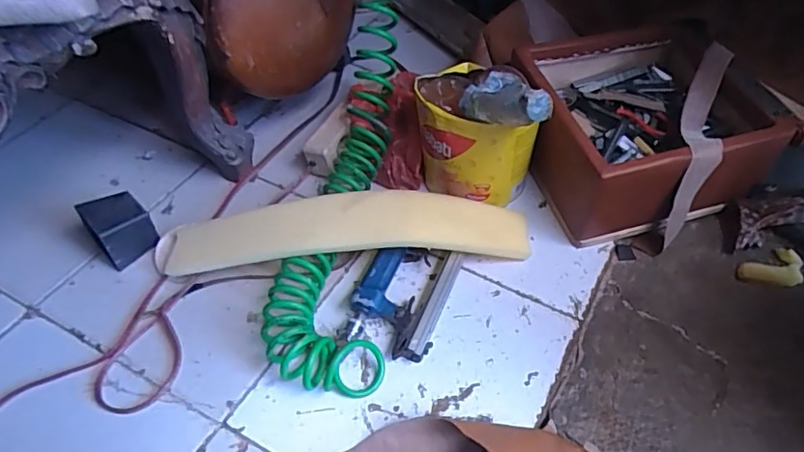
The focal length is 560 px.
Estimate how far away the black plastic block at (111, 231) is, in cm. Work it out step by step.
Opposite edges: (78, 203), (124, 269)
True span ≈ 10.2 cm
Apparent span = √((124 − 78)² + (269 − 203)²) = 80 px
Distance = focal length × true span ÷ apparent span = 560 × 10.2 ÷ 80 = 71.4 cm
